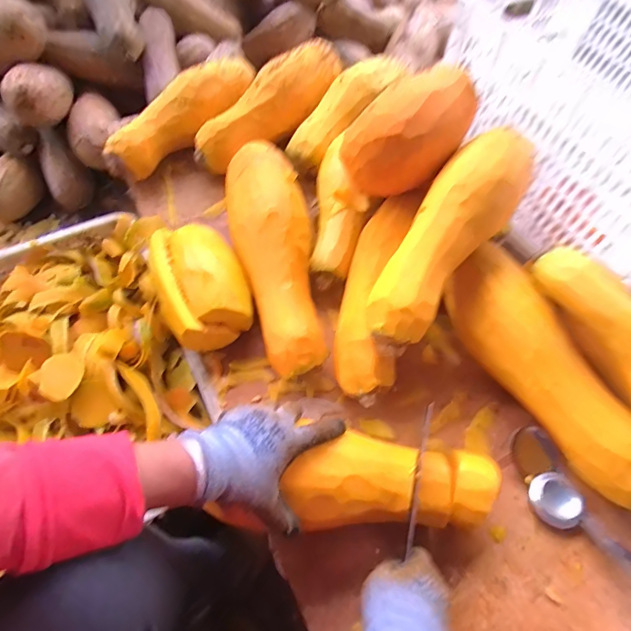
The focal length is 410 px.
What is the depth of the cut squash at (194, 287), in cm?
63.6
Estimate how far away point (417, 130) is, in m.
0.551
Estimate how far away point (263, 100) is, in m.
0.755
